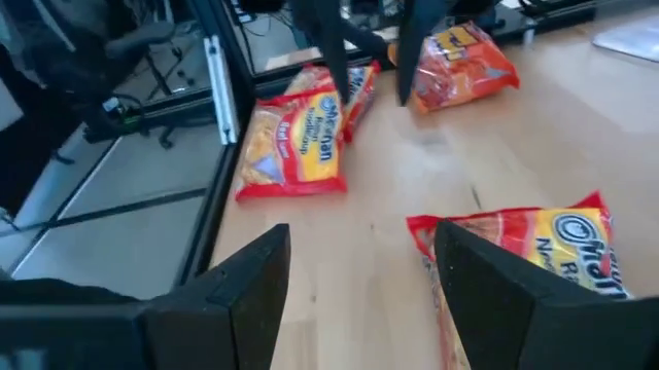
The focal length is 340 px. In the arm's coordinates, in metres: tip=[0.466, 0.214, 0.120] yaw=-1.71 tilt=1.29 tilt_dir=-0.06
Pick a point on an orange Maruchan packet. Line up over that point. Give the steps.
Orange Maruchan packet: at (465, 70)
Where the gripper would land: below the picture
Offset right in the picture ≈ 0.125 m
Offset up in the picture ≈ 0.292 m
Picture right, in the arm's axes = (cos(yaw), sin(yaw)) = (cos(-1.71), sin(-1.71)) = (-0.139, -0.990)
Picture up, in the arm's axes = (-sin(yaw), cos(yaw)) = (0.990, -0.139)
Move = offset right · picture right + offset up · picture up = 0.125 · (-0.139, -0.990) + 0.292 · (0.990, -0.139) = (0.272, -0.164) m
Target = tip + move = (0.466, 0.214) + (0.272, -0.164) = (0.738, 0.050) m
Distance to move = √(0.272² + (-0.164)²) = 0.318 m
Already lined up (within 0.02 m)? 0.318 ≥ 0.02, so no
